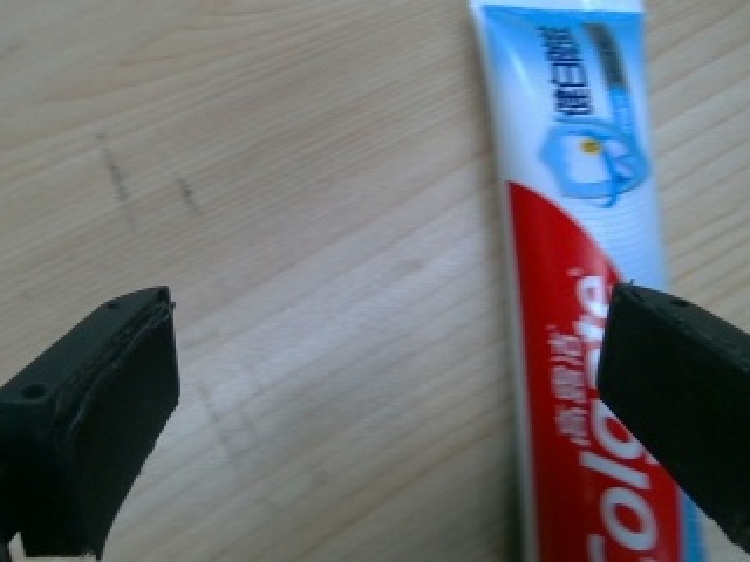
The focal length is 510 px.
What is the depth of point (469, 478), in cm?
14.4
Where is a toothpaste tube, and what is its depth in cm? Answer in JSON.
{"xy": [605, 506], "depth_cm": 11.8}
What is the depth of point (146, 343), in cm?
8.1
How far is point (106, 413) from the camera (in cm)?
7.0
